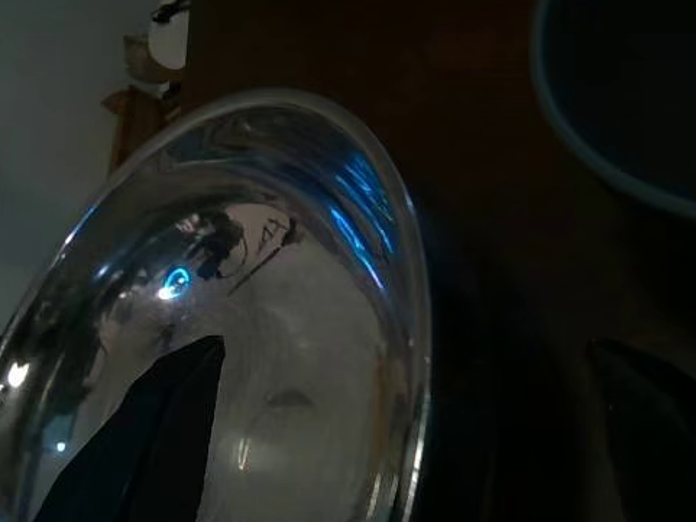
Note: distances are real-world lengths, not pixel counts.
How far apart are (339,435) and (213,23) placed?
29.6cm

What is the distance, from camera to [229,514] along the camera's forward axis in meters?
0.167

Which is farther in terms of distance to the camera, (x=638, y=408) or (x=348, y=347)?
(x=348, y=347)

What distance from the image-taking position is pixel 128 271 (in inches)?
8.80

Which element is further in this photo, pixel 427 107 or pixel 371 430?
pixel 427 107

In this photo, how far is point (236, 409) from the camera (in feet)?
0.583

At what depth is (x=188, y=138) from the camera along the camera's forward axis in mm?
199

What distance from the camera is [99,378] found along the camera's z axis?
22.4 cm

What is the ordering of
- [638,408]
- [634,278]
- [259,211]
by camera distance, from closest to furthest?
[638,408] < [634,278] < [259,211]

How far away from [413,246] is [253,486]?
9.4cm

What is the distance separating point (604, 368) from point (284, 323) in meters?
0.105

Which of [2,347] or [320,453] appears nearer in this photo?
[320,453]

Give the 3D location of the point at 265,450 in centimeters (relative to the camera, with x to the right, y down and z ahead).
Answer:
(-2.4, 5.5, 16.8)

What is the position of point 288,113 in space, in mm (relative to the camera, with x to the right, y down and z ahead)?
(-17, -42, 167)

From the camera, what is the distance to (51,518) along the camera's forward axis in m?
0.071

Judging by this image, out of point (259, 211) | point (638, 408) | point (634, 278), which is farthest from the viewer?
point (259, 211)

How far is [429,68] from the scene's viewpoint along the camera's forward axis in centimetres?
21.7

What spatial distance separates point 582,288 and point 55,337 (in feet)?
0.631

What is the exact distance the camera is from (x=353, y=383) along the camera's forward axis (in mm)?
157

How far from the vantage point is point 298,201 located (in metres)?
0.186

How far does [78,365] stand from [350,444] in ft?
0.426

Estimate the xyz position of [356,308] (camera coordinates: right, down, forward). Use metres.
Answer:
(0.003, 0.014, 0.165)

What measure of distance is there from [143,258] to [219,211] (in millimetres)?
39
